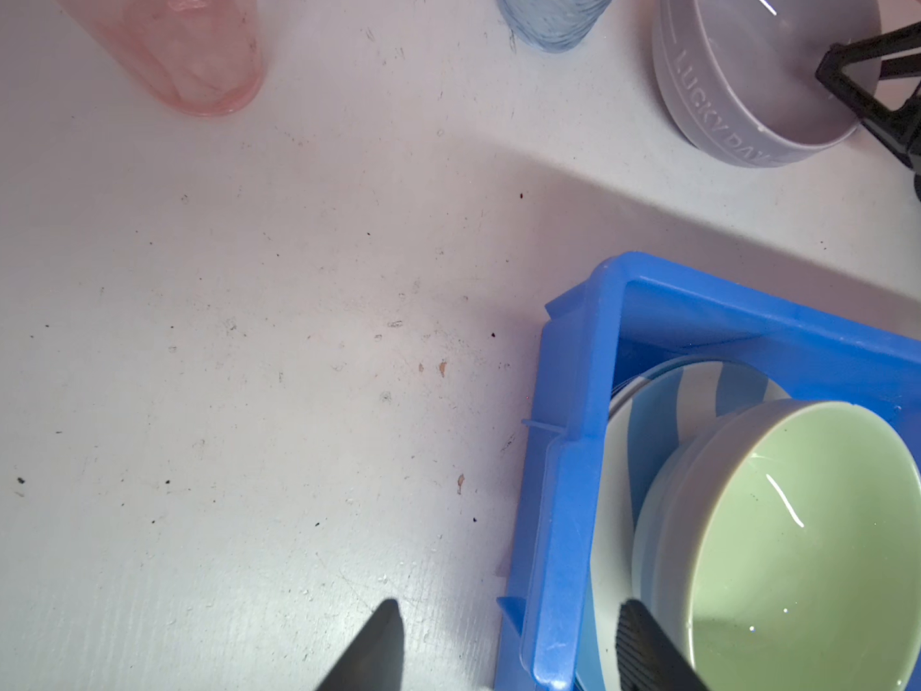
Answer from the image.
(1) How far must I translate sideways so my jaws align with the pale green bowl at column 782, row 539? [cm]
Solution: The sideways correction needed to align the end effector with the pale green bowl at column 782, row 539 is 15.0 cm right.
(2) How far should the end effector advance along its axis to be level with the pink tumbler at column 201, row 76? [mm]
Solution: The forward distance from the fingertips along the gripper's pointing direction to the pink tumbler at column 201, row 76 is 197 mm.
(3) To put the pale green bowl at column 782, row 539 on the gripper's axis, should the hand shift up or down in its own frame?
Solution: To aim directly at the pale green bowl at column 782, row 539, the end effector must shift, in its own frame, down.
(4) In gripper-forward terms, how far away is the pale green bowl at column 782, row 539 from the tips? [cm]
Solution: Moving straight along its axis, the tool tip reaches the level of the pale green bowl at column 782, row 539 after 11.4 cm.
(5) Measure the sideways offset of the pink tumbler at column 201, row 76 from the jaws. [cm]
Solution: To line the gripper up with the pink tumbler at column 201, row 76, it needs to move 15.1 cm left.
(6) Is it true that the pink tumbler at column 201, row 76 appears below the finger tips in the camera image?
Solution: No.
